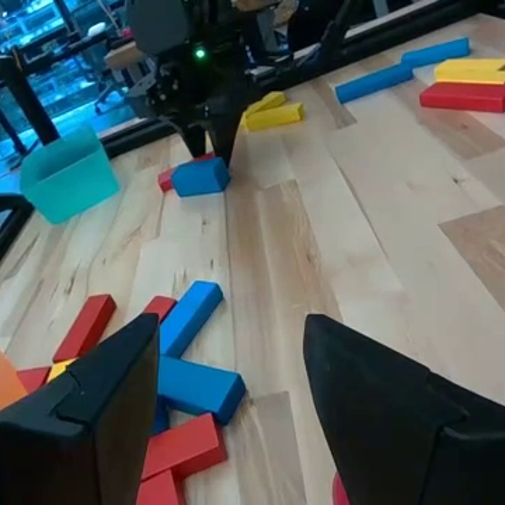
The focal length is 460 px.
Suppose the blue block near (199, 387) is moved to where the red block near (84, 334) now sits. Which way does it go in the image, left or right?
left
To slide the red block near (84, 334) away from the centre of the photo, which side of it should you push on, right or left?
right
